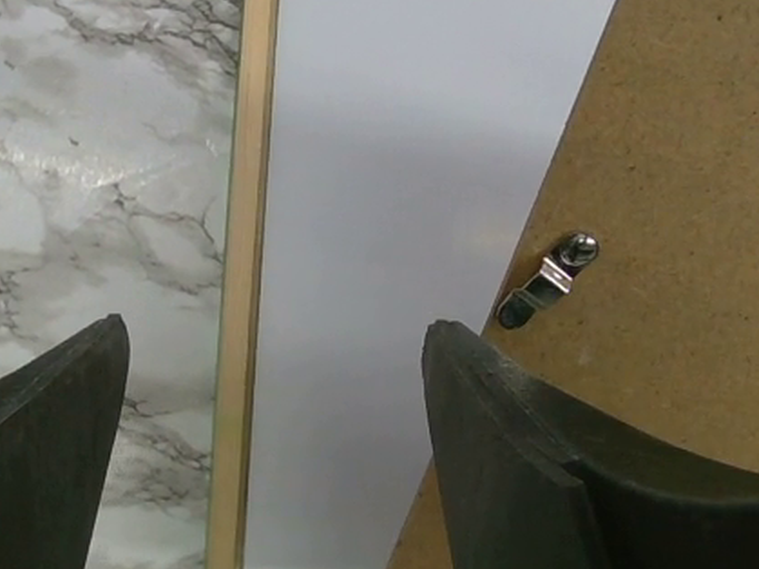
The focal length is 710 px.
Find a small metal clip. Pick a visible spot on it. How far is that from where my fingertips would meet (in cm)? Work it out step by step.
Where the fingertips would meet: at (280, 339), depth ~ 14.9 cm
Small metal clip: at (578, 250), depth ~ 12.7 cm
Forward = object depth - fingertip depth = 12.7 - 14.9 = -2.2 cm
Right of the fingertips ~ 5.5 cm
Down from the fingertips ~ -1.9 cm
Straight-line distance = sqrt(forward**2 + right**2 + down**2) = sqrt((-2.2)**2 + 5.5**2 + (-1.9)**2) = 6.2 cm
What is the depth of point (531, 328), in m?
0.138
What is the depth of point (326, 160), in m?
0.428
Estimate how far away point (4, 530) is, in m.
0.087
